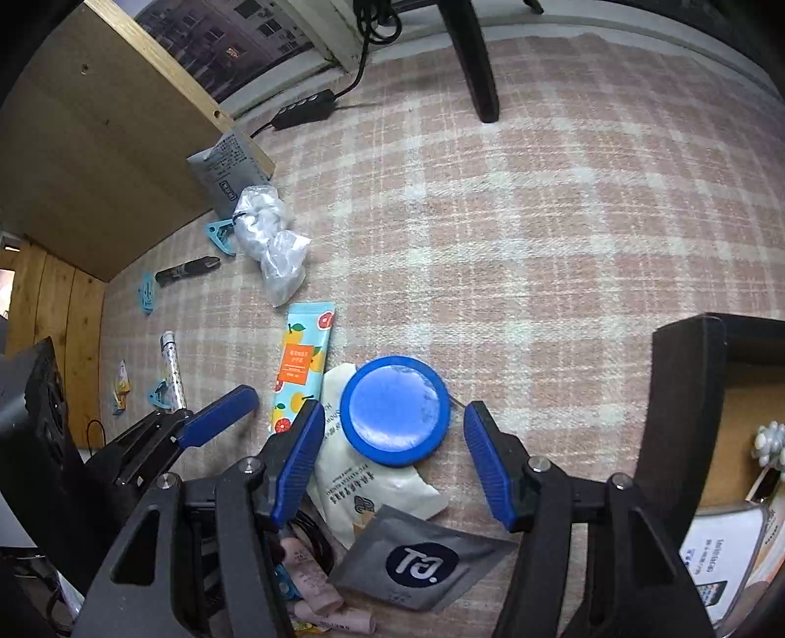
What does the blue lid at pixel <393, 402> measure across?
4.9 centimeters

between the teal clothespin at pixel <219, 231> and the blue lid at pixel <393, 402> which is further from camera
the teal clothespin

